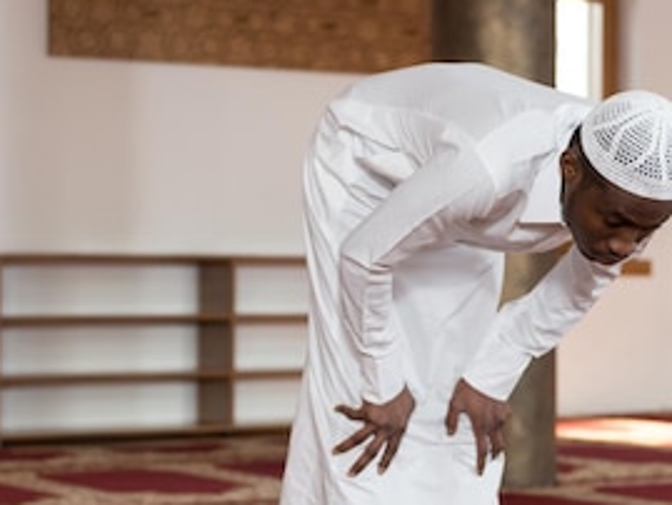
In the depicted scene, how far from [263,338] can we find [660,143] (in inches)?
265

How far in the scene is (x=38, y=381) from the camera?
29.7 ft

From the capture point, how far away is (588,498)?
22.9ft

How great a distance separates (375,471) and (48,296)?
236 inches

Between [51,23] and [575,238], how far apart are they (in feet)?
20.8

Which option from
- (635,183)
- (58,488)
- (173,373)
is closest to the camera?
(635,183)

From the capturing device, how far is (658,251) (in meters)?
11.1

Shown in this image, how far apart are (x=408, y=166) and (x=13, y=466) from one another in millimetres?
4791

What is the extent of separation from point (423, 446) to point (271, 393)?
20.7ft

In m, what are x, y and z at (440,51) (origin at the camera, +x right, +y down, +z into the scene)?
(0.32, -0.62, 6.98)

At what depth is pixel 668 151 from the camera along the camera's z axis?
10.4 feet

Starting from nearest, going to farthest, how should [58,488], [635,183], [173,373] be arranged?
[635,183] → [58,488] → [173,373]

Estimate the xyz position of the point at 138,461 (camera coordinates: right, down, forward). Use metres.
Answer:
(-0.72, 0.76, 8.36)

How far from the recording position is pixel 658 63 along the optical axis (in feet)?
36.4

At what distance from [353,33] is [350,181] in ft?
21.3

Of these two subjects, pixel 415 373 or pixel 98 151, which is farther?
pixel 98 151

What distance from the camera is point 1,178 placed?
30.6 ft

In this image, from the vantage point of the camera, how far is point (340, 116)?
145 inches

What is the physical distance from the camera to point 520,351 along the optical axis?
11.7 feet

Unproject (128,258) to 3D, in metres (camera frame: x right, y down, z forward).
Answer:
(-0.83, 0.03, 9.19)

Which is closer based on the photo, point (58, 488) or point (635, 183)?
point (635, 183)

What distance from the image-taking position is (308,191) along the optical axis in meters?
3.70

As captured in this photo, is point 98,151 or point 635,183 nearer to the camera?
point 635,183
